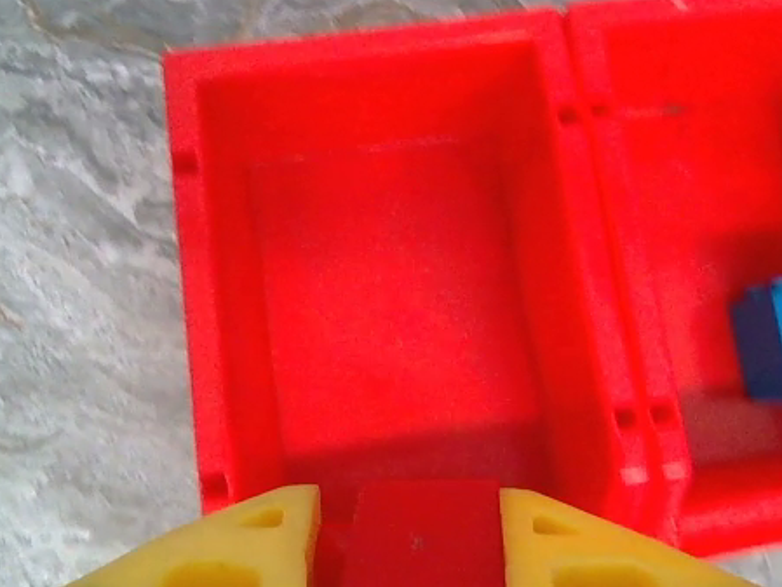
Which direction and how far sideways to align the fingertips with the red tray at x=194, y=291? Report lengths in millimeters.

left 58

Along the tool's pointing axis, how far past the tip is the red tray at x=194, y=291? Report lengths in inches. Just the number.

3.9

